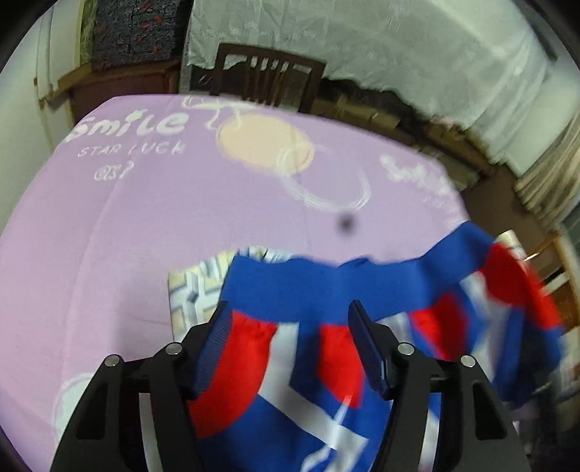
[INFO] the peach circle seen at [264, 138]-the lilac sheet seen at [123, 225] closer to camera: lilac sheet
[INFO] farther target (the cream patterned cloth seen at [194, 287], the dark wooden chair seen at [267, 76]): dark wooden chair
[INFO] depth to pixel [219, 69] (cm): 51.8
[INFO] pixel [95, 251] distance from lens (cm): 16.2
